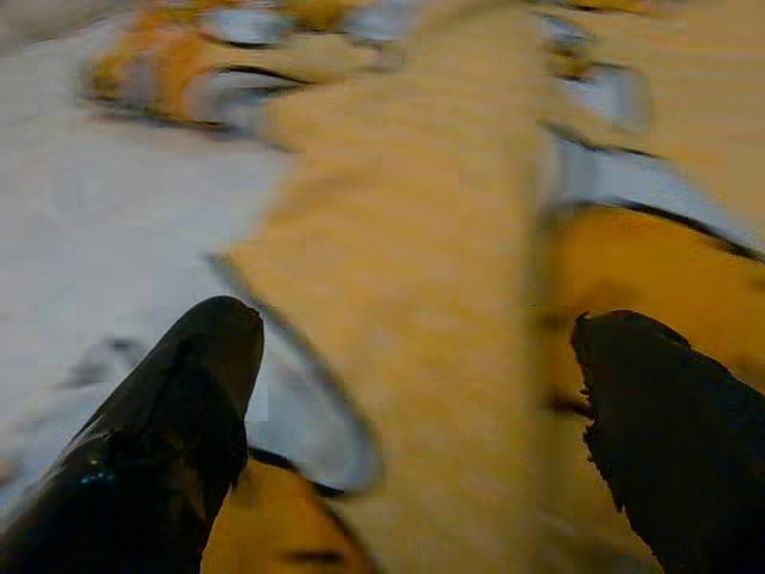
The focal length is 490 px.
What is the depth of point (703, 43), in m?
0.34
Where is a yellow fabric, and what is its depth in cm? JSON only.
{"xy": [391, 254], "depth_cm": 23.3}
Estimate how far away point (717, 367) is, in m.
0.07
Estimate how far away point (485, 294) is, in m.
0.21
